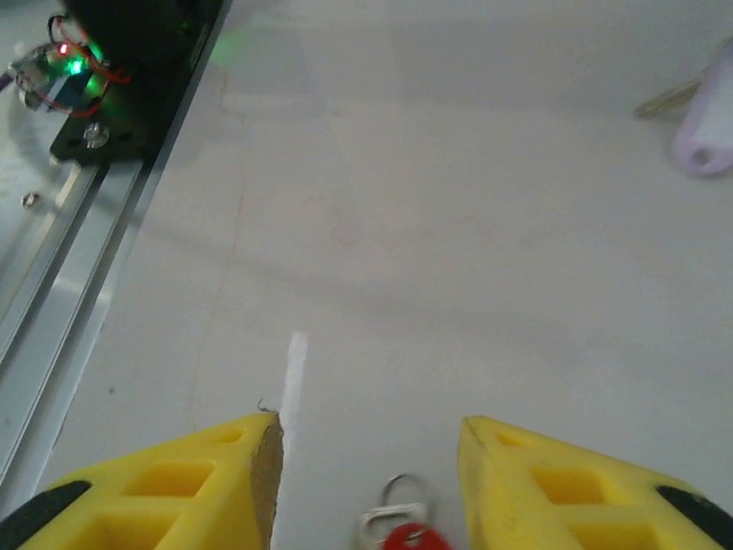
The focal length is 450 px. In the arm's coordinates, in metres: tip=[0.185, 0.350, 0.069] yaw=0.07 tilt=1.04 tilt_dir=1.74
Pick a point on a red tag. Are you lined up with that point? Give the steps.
Red tag: pixel (406, 533)
Spot straight below the gripper: (401, 476)
Offset right in the picture ≈ 0.001 m
Offset up in the picture ≈ -0.016 m
Picture right, in the arm's axes = (cos(yaw), sin(yaw)) = (cos(0.07), sin(0.07)) = (0.998, 0.070)
Picture up, in the arm's axes = (-sin(yaw), cos(yaw)) = (-0.070, 0.998)
Move = offset right · picture right + offset up · picture up = 0.001 · (0.998, 0.070) + (-0.016) · (-0.070, 0.998) = (0.002, -0.016) m
New position = tip + move = (0.185, 0.350) + (0.002, -0.016) = (0.187, 0.334) m
Length of the move = √(0.002² + (-0.016)²) = 0.016 m
Lined up (within 0.02 m)? 0.016 < 0.02, so yes
